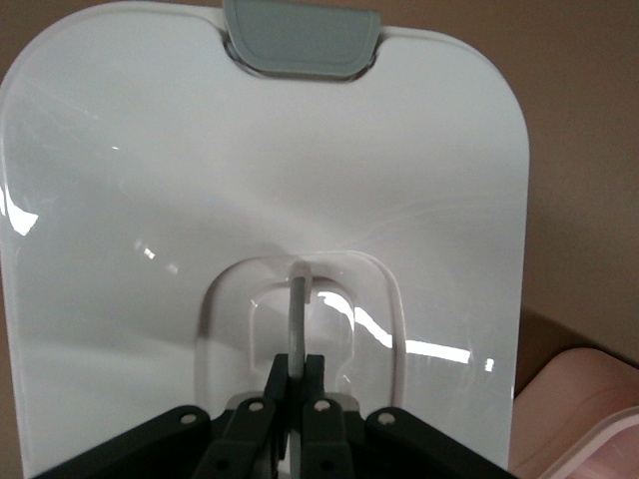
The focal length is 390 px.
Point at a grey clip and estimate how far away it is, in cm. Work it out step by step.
Location: (283, 39)
Edge pixels: (229, 33), (375, 47)
Size in pixels = √((375 - 229)² + (47 - 33)²) = 147 px
Physical size ≈ 5.6 cm
Depth = focal length × physical size / size in pixels = 390 × 5.6 / 147 = 14.9 cm
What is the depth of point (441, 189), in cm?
16.8
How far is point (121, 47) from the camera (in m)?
0.14
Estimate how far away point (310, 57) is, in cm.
14.9
